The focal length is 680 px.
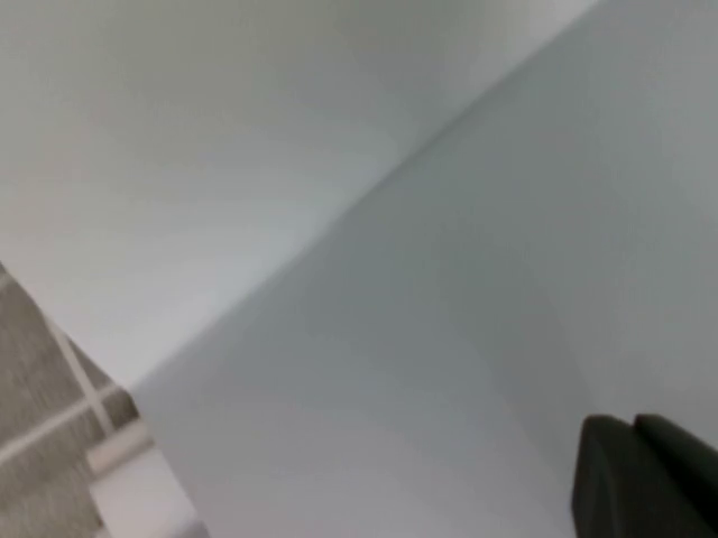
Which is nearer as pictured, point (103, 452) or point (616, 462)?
point (616, 462)

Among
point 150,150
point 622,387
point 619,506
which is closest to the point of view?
point 619,506

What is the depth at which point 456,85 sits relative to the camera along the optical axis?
8.54 inches

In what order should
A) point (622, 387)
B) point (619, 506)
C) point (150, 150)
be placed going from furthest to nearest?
point (150, 150) > point (622, 387) > point (619, 506)

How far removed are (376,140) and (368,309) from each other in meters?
0.057

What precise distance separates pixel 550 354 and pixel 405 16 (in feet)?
0.404

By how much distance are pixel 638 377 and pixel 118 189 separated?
0.513ft

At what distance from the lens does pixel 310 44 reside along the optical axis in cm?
22.5

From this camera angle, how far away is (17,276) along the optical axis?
200 millimetres

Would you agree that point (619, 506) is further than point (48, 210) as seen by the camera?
No

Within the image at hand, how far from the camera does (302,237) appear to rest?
200 millimetres

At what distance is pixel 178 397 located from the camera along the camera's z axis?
0.183 m

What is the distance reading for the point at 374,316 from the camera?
0.185 meters

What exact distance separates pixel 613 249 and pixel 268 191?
3.92 inches

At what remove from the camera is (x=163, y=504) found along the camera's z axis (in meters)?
0.173

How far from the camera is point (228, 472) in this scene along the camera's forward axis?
171mm

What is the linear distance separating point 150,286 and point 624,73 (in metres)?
0.157

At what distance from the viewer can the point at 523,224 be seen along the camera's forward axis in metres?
0.192

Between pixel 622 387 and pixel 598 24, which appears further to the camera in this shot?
pixel 598 24

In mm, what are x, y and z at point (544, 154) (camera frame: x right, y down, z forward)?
(56, -39, 203)

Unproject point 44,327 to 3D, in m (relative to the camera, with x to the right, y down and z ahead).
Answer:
(-0.093, 0.013, 0.205)

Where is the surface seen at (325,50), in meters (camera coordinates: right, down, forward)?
(-0.010, -0.076, 0.223)

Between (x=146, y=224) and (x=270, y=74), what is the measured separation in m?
0.064
